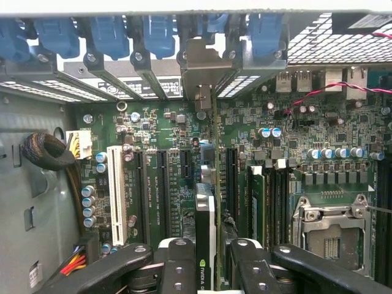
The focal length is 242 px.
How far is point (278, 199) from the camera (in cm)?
22.1
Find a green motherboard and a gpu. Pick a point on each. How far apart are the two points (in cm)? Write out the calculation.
Green motherboard: pixel (172, 141), depth ≈ 21.6 cm
Gpu: pixel (204, 220), depth ≈ 14.2 cm
Difference in the image plane ≈ 5.5 cm
Depth difference = 21.6 - 14.2 = 7.4 cm
Total distance = sqrt(difference in the image plane^2 + depth difference^2) = sqrt(5.5^2 + 7.4^2) = 9.2 cm
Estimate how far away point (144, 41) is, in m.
0.09
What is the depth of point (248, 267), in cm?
8.5
